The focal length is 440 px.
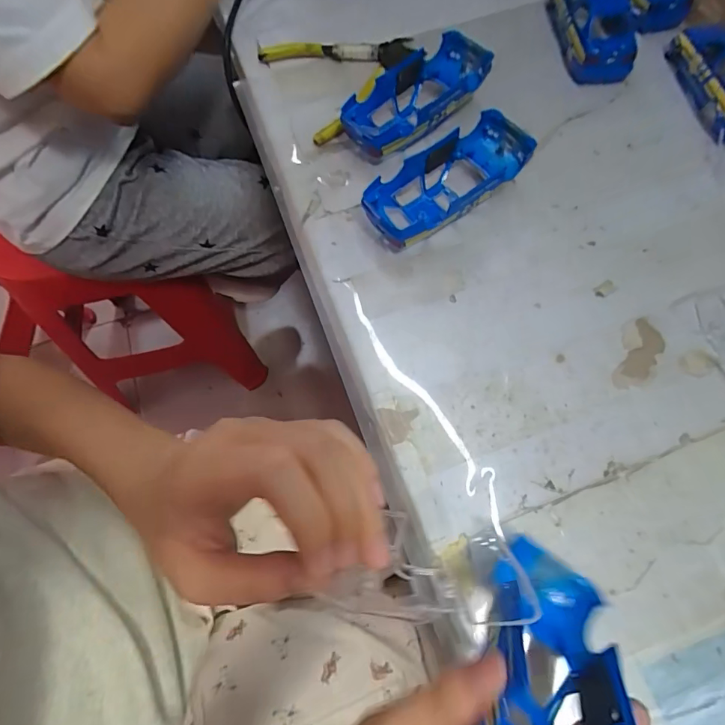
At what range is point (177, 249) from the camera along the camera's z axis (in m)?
0.60

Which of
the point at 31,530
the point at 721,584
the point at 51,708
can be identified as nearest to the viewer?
the point at 721,584

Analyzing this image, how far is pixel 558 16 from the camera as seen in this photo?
1.419 ft

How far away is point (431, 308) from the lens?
312 millimetres

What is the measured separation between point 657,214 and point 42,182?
0.62m

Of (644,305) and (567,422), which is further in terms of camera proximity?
(644,305)

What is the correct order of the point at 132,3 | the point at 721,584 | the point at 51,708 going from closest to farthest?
the point at 721,584 < the point at 51,708 < the point at 132,3

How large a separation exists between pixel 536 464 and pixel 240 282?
0.77m

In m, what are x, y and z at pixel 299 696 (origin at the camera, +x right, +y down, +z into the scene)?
(-0.054, 0.288, 0.376)

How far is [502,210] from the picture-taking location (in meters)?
0.34

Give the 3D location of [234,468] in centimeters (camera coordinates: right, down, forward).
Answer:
(-3.9, 3.2, 13.3)

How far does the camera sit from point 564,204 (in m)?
0.34

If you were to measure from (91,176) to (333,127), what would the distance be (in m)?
0.34

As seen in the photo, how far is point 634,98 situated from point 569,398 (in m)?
0.31

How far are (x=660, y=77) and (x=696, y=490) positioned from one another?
378 millimetres

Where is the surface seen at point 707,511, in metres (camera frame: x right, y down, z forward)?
(0.199, 0.086, 0.251)

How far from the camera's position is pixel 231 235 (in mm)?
603

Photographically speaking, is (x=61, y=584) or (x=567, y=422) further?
(x=61, y=584)

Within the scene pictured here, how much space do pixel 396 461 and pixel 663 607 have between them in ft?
0.53

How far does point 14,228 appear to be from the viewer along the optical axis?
532 millimetres

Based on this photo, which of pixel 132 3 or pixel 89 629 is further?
pixel 132 3

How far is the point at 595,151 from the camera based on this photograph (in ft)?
1.22

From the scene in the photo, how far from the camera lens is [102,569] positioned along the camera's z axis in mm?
340
